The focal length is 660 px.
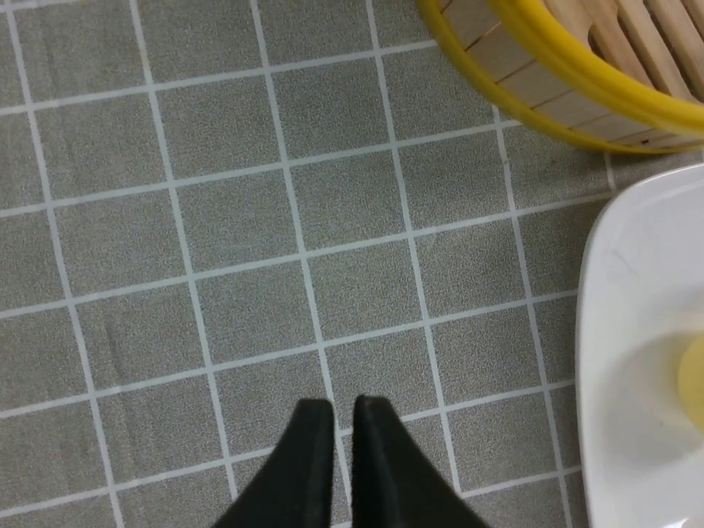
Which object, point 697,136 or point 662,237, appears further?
point 662,237

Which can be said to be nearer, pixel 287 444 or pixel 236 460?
pixel 287 444

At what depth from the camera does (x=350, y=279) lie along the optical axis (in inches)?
11.32

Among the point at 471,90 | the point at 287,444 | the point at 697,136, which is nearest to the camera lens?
the point at 287,444

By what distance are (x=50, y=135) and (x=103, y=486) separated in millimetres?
146

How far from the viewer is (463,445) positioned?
298mm

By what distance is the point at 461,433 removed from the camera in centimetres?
29.8

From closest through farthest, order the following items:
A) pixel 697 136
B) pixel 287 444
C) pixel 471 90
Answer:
pixel 287 444, pixel 697 136, pixel 471 90

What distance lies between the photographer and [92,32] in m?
0.266

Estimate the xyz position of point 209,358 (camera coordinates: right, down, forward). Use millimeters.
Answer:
(-60, 40, 277)

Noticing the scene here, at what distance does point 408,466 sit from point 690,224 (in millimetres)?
264

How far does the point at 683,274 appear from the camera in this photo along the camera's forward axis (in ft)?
1.010

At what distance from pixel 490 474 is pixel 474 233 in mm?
108

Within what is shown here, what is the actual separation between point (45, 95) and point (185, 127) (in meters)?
0.056

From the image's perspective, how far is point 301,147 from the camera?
0.283m

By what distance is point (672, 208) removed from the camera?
0.305 m

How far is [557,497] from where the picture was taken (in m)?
0.307

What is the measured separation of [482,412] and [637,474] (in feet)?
0.247

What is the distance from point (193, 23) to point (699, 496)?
0.308 m

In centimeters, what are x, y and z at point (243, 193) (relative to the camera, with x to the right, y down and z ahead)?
(-4.6, -3.0, 27.9)

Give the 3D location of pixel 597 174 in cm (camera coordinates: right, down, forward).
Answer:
(11.0, -4.0, 30.7)

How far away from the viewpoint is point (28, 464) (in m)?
0.265

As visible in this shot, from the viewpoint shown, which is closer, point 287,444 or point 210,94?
point 287,444
